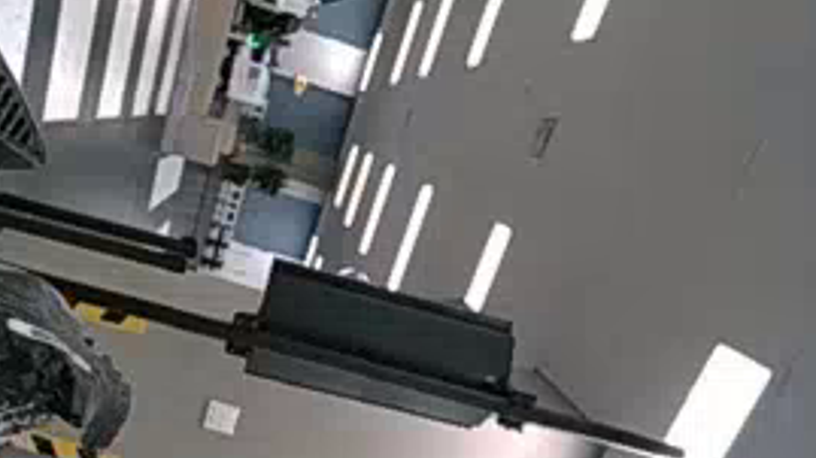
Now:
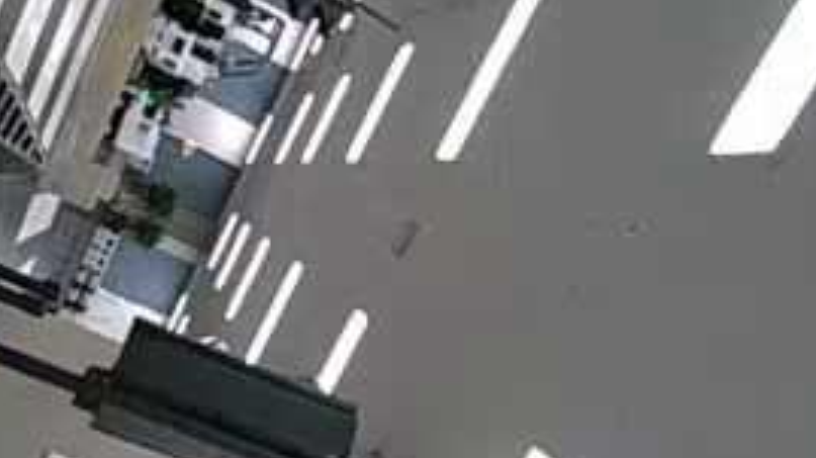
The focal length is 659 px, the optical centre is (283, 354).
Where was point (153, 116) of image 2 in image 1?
[261, 59]
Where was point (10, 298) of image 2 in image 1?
[154, 260]
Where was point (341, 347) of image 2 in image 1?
[485, 264]
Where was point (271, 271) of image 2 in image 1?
[400, 197]
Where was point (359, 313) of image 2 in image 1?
[500, 227]
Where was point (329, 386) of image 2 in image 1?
[477, 305]
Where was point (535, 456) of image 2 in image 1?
[723, 353]
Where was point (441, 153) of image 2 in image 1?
[577, 31]
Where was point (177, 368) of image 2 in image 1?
[320, 305]
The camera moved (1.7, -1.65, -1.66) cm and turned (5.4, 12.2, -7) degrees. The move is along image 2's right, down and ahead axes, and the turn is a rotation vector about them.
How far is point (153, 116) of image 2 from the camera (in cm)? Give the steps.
Match in image 1: (261, 59)
Lens distortion: small
With the camera's turn undone = (261, 59) rotated by (-5.4, -12.2, 7) degrees = (154, 116)
Disparity in x = 154 - 153 = 1 px, too small to triangulate
Estimated depth: about 920.0 cm
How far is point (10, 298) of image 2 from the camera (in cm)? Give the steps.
Match in image 1: (154, 260)
Lens distortion: small
With the camera's turn undone = (154, 260) rotated by (-5.4, -12.2, 7) degrees = (12, 294)
Disparity in y = 294 - 298 = -4 px, too small to triangulate
Estimated depth: about 225.7 cm
